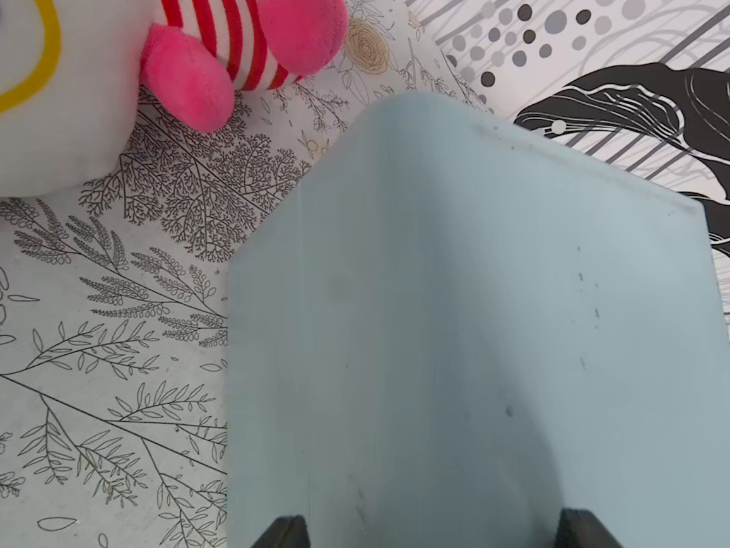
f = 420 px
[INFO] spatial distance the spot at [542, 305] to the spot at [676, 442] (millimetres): 75
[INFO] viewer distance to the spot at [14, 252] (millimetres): 197
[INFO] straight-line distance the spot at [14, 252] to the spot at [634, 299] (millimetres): 239
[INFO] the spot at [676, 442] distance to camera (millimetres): 125
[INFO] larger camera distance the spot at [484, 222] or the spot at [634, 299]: spot at [634, 299]
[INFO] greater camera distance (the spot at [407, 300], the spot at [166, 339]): spot at [166, 339]
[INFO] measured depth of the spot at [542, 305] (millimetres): 103
